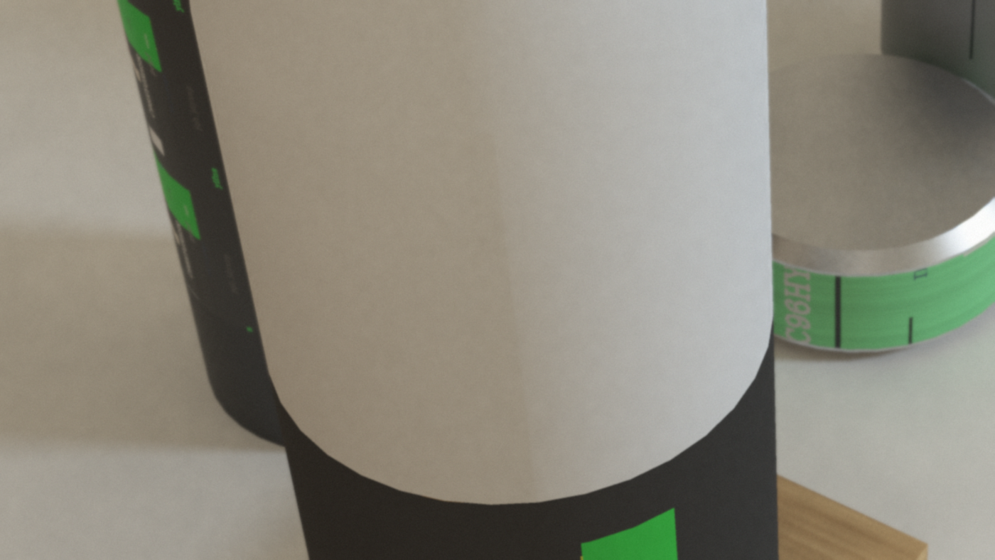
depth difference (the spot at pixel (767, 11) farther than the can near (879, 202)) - 11.7 cm
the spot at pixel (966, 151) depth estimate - 63.9 cm
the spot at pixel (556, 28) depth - 35.1 cm
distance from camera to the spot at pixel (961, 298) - 63.0 cm
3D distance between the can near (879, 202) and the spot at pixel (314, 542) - 23.0 cm
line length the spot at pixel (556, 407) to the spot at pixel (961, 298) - 26.1 cm
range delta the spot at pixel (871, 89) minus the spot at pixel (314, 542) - 21.1 cm
